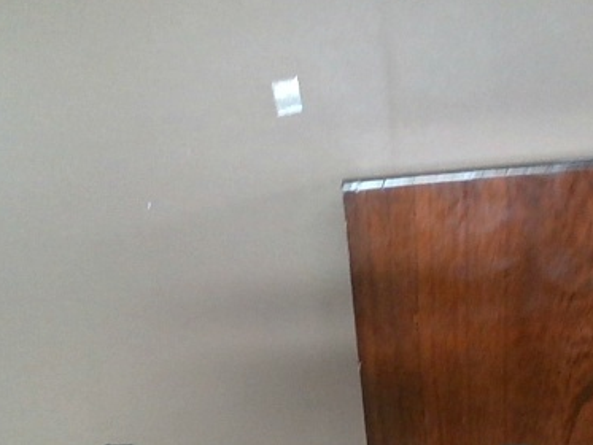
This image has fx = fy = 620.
At what distance from the camera does the table at (94, 170) appear? Give it in cm.
60.1

Estimate the distance that separates the surface at (45, 226) and the table at (94, 170). Give it in cm.
7.4

Does the surface at (267, 317) appear closer to the camera than the surface at (472, 278) in this picture? Reply YES or NO.
NO

Of the surface at (560, 83) and the surface at (45, 226), which one is farther from the camera?
surface at (45, 226)

What's the distance between the surface at (560, 83) and the surface at (363, 167)? Give it in cm.
19.1

From where this photo was taken, how far away is the surface at (59, 339)? Give it in cm.
62.4

how far is it the surface at (472, 278) to the surface at (27, 104)
Give it in cm.
45.6

How much distance separates the camera from the surface at (27, 104)? Give it in cm.
60.3

